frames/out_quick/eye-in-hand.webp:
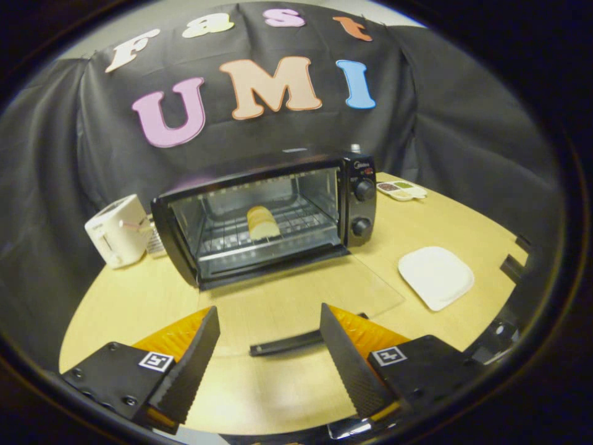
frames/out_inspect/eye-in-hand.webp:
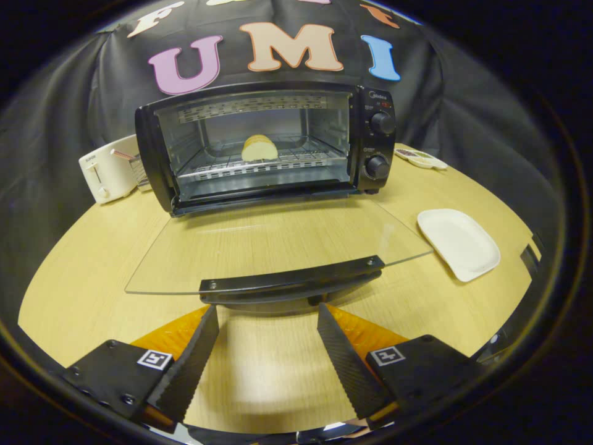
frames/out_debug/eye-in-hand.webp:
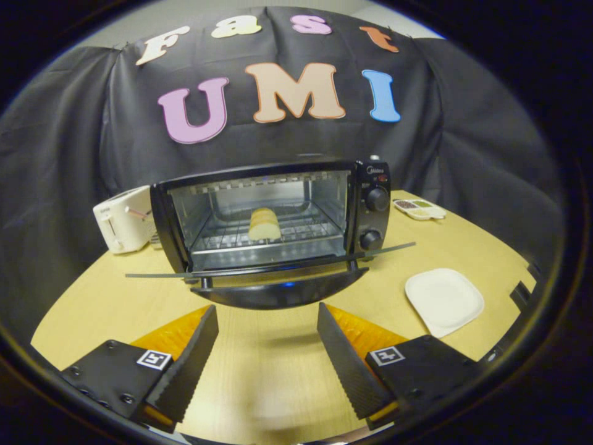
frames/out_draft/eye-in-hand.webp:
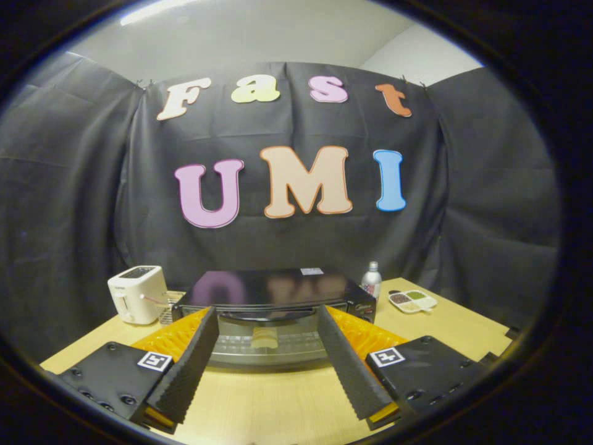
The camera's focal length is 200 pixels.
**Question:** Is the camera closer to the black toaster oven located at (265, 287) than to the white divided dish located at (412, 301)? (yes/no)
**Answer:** yes

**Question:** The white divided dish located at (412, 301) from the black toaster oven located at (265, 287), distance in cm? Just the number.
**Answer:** 53.6

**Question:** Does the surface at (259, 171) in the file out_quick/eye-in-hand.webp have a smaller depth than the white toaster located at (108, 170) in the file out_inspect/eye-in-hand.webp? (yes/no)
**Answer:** yes

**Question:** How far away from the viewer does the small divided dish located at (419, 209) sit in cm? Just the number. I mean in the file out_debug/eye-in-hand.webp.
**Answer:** 57.7

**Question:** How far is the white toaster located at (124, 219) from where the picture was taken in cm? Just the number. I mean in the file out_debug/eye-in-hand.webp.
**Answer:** 36.9

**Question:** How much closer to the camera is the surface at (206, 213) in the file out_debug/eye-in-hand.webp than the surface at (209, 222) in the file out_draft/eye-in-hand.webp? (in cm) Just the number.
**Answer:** 38.7

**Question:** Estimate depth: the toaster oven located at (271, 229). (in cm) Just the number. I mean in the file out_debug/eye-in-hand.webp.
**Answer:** 30.2

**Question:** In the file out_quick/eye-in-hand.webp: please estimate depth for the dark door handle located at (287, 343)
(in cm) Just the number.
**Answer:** 18.9

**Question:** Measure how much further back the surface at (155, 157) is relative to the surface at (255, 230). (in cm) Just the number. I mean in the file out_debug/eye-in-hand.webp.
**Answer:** 35.2

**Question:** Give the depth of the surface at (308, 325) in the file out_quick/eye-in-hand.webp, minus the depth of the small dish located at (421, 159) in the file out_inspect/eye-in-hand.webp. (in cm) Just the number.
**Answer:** -27.5

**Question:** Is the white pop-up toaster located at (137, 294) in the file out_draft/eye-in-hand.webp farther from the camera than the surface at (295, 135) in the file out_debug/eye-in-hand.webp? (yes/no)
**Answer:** no

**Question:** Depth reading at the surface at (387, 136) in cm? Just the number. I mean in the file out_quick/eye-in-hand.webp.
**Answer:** 80.1

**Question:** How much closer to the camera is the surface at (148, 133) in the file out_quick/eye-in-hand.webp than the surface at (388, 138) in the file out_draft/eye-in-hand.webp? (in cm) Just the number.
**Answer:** 23.9

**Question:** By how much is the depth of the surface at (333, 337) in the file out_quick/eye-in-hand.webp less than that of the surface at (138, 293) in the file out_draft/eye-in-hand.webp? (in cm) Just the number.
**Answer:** 28.5

